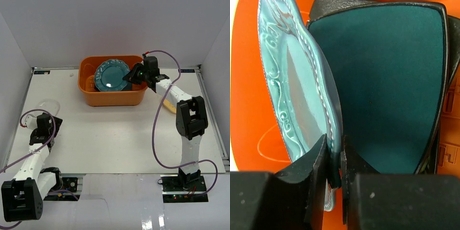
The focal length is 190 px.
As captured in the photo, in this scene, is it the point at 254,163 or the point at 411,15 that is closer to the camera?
the point at 411,15

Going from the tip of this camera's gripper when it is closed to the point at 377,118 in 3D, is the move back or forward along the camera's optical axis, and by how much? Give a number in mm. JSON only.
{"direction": "forward", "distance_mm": 41}

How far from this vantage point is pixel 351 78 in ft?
0.67

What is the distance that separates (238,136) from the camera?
0.31 m

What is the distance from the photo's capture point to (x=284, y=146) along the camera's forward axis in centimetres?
34.2

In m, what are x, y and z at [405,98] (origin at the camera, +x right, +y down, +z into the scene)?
(0.055, -0.015, 0.172)

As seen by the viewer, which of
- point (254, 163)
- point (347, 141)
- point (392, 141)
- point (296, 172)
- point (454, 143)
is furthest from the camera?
point (254, 163)

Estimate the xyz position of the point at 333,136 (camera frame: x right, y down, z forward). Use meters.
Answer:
(-0.007, 0.014, 0.119)

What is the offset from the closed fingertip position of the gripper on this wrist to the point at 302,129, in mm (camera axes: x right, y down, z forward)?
(-38, -3, 55)

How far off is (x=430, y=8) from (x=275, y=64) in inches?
5.91

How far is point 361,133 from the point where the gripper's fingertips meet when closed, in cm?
5.9

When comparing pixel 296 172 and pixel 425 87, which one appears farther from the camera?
pixel 425 87

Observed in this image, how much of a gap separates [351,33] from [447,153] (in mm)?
171

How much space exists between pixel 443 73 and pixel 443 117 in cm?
8.3

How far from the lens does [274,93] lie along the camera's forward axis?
20.2 cm

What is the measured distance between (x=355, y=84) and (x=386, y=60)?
4.2cm

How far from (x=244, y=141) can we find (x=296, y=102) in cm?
17.5

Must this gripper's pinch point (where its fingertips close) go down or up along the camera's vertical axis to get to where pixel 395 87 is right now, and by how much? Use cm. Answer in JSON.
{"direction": "up", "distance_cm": 4.4}

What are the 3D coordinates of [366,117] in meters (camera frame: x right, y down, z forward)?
(0.022, 0.002, 0.197)

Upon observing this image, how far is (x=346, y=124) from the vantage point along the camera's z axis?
21.2 cm

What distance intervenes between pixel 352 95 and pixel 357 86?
0.01 meters

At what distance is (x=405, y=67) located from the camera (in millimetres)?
166

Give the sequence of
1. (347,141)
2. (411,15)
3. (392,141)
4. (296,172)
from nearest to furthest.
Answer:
(296,172)
(347,141)
(411,15)
(392,141)

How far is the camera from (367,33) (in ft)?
0.60

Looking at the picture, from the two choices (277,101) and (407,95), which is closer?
(407,95)

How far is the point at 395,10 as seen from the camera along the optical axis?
16.1cm

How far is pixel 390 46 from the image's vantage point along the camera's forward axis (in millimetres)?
171
